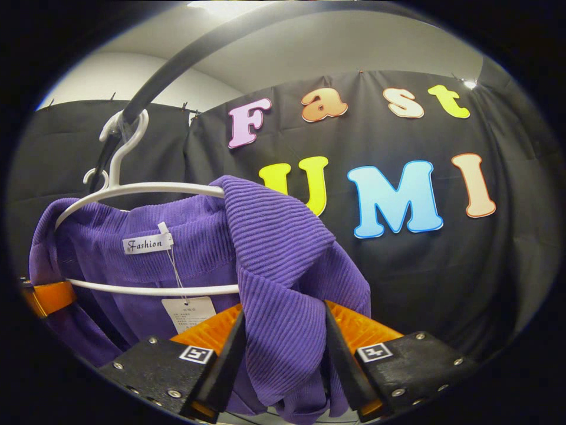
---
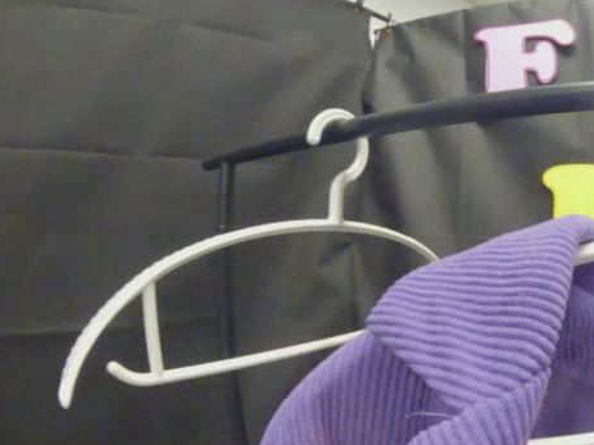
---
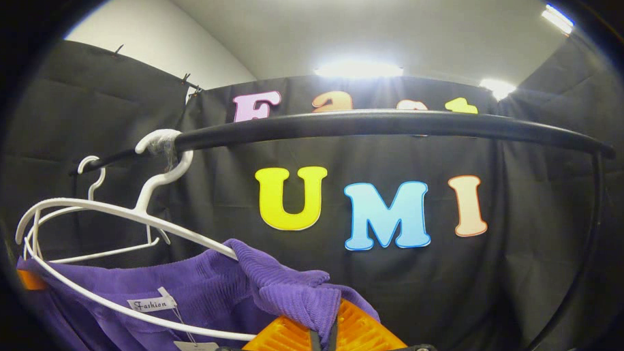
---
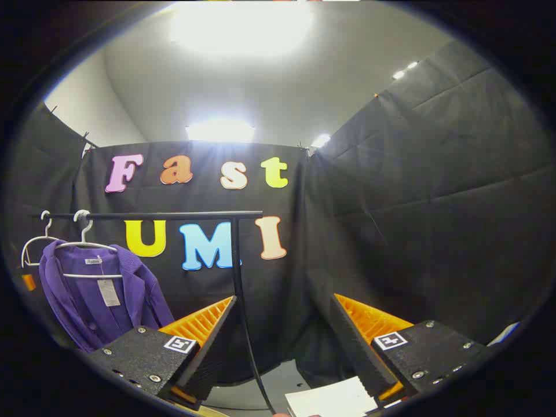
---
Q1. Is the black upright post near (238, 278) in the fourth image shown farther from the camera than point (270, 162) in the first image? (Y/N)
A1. N

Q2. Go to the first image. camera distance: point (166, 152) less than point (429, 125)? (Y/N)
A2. N

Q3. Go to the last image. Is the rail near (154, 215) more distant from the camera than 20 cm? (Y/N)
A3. Y

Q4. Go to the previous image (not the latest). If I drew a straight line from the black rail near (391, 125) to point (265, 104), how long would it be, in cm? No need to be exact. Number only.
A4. 107

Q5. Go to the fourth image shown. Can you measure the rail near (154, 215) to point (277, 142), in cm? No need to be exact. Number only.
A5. 373

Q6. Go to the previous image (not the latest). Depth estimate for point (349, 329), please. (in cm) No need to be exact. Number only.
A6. 8

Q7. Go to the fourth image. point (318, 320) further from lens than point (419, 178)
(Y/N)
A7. Y

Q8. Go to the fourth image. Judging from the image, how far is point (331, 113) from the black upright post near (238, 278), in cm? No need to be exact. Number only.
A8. 323

